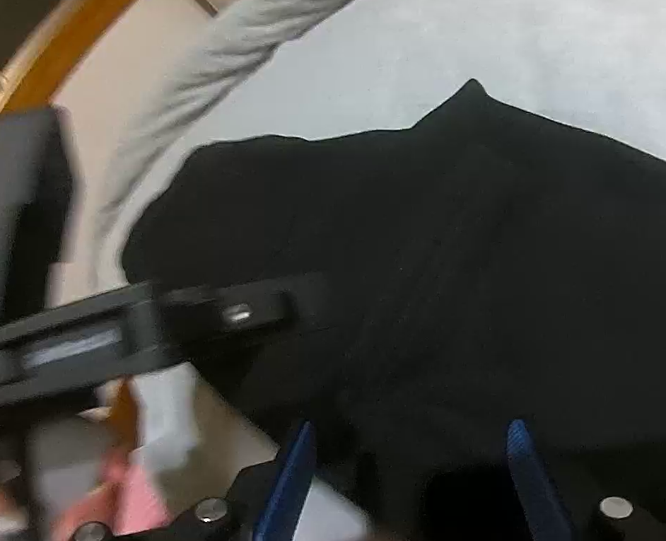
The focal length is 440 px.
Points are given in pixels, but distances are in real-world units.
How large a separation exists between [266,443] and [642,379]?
204 mm

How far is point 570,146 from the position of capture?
17.6 centimetres

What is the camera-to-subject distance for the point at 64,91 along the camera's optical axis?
0.94 meters

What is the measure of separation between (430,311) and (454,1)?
377 mm

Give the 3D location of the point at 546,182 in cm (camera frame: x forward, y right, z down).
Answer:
(17.6, 9.4, -4.2)

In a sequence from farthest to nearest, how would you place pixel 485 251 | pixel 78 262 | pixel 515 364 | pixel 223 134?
pixel 78 262
pixel 223 134
pixel 485 251
pixel 515 364

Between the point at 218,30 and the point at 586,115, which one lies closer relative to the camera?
the point at 586,115

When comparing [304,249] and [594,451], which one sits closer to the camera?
[594,451]

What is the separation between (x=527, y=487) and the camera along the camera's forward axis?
83 mm

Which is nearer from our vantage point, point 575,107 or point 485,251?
point 485,251

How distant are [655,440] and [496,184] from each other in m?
0.13

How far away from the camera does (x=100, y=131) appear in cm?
101.8

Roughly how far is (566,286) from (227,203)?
0.26 meters

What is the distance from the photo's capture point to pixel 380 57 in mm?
401

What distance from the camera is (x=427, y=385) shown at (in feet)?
0.56

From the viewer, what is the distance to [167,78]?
616mm

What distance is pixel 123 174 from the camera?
2.171 ft

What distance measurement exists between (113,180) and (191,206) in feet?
1.35

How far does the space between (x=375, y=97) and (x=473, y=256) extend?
0.757 ft

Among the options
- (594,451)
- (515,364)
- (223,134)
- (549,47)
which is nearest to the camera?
(594,451)

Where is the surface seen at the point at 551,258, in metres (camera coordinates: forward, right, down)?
(0.158, 0.087, -0.006)

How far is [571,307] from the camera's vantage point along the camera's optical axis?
14.5 cm

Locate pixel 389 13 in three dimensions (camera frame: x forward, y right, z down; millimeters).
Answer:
(463, 55, -315)
